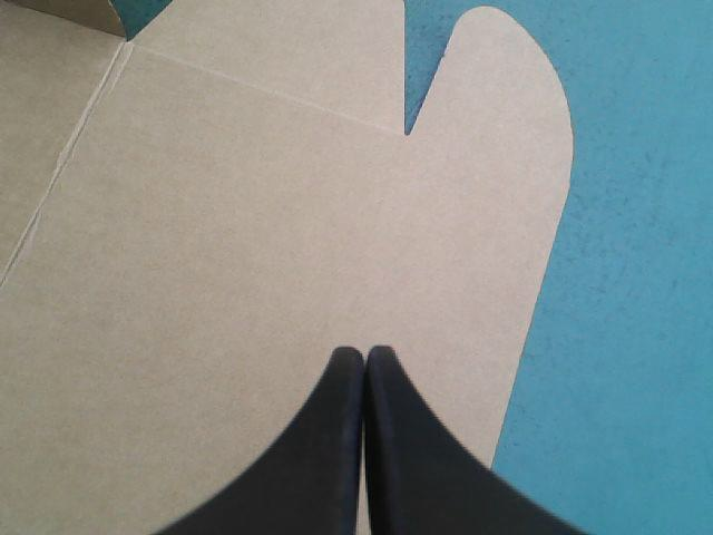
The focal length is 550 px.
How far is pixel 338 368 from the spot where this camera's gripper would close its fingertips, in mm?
19

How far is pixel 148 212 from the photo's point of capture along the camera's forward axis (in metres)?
0.317

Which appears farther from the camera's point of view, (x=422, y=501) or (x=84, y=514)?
(x=84, y=514)

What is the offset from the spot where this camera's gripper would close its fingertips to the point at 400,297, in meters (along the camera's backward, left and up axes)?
(-0.189, -0.024, 0.001)

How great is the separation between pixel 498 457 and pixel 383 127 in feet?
0.649

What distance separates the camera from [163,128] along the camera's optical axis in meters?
0.330

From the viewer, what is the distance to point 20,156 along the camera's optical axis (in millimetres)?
323

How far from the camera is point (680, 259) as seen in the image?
32.3 cm

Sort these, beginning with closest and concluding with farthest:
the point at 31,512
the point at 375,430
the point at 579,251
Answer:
the point at 375,430
the point at 31,512
the point at 579,251

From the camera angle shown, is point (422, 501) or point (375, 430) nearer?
point (422, 501)

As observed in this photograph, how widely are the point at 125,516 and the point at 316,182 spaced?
0.661ft

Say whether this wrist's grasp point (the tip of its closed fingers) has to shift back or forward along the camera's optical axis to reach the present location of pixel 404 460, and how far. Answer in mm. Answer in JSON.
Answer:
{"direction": "back", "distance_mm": 46}

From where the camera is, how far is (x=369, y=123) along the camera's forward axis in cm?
33.7

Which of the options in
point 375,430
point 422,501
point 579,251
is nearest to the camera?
point 422,501

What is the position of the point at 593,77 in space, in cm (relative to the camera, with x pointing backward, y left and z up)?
(-35.0, -15.0, 10.4)

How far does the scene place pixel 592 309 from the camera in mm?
314

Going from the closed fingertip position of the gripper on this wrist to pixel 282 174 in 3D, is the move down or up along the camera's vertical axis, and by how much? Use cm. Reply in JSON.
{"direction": "up", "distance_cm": 7.2}

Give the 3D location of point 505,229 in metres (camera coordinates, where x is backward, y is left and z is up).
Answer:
(-0.324, -0.088, 0.007)

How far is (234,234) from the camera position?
0.316 m

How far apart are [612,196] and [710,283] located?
0.073 metres

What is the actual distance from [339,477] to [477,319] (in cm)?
24.9

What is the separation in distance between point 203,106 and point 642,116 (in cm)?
27.0

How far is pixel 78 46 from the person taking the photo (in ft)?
1.119

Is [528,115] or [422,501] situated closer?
[422,501]

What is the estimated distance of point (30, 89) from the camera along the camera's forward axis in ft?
1.093

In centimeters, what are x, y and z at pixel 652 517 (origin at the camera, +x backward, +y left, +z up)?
(-28.9, -15.4, -14.4)

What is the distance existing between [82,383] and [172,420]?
0.051 metres
